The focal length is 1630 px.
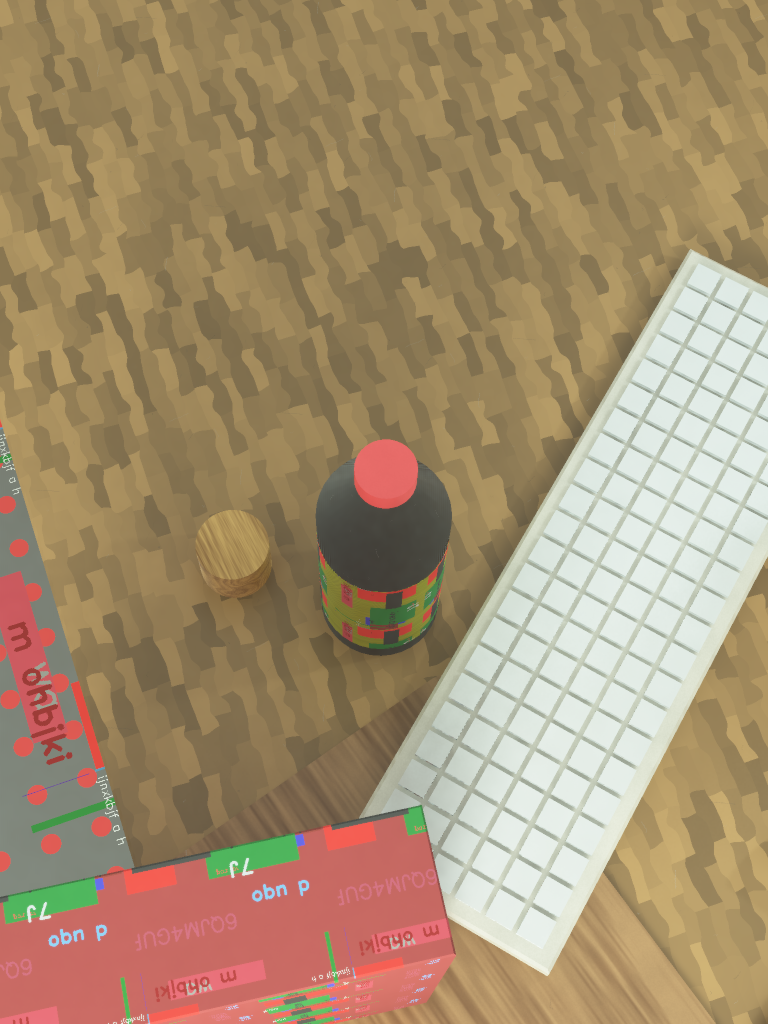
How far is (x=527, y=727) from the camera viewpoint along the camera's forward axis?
35.97 inches

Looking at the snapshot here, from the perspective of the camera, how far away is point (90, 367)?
1007 millimetres

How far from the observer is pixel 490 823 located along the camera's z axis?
35.35 inches

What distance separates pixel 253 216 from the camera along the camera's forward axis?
104.6 cm

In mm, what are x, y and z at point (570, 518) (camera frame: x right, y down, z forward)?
(109, 4, 957)

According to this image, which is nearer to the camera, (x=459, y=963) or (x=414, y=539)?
(x=414, y=539)

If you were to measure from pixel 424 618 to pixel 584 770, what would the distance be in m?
0.122

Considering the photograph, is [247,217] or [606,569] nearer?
[606,569]

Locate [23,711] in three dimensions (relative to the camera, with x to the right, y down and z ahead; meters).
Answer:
(-0.350, 0.194, 1.586)

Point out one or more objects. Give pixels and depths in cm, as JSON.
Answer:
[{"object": "keyboard", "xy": [599, 625], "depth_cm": 93.8}, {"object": "bottle", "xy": [382, 548], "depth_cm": 79.8}]

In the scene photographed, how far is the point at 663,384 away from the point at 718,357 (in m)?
0.038

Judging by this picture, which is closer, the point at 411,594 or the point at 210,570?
the point at 411,594

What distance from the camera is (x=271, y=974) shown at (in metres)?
0.612

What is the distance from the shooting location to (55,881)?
1530 mm

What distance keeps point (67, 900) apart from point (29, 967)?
0.091 feet

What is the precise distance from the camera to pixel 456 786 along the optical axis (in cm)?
90.2

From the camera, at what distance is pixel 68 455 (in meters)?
0.987

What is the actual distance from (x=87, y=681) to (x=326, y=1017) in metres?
0.247
